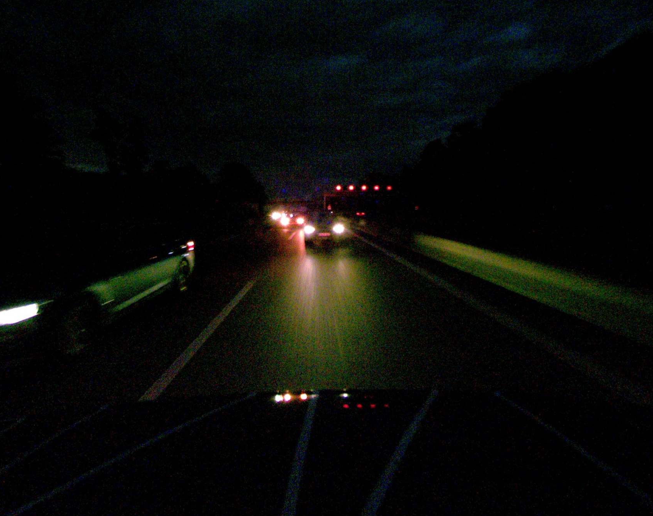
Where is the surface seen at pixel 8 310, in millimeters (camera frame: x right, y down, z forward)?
(-3078, 502, 3421)

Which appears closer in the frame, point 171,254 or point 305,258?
point 171,254

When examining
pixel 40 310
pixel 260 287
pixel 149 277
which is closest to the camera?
pixel 40 310

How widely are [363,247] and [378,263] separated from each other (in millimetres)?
4431

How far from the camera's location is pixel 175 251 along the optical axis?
6.68 meters

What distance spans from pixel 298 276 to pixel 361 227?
1835 cm

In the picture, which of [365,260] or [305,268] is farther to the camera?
[365,260]

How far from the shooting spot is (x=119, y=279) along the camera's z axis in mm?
4700

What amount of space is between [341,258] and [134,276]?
25.7 ft

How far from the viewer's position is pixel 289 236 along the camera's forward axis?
74.0 ft

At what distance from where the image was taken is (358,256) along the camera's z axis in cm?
1266

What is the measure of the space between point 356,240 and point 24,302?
1590 cm

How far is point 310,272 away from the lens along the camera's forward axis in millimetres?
9483

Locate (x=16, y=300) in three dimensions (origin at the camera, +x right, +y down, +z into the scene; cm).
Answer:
(-317, 43, 360)

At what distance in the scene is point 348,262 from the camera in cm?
1109

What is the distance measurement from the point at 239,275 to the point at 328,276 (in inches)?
93.8

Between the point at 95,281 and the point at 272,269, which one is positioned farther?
the point at 272,269

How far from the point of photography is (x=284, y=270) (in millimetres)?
9926

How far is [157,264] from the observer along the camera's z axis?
18.9 ft

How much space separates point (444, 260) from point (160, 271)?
721 centimetres

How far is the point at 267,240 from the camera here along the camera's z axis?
19745mm

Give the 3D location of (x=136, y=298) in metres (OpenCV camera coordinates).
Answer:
(-2.71, 0.57, 5.05)

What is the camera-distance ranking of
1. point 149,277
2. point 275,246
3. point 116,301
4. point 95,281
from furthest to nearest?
point 275,246, point 149,277, point 116,301, point 95,281
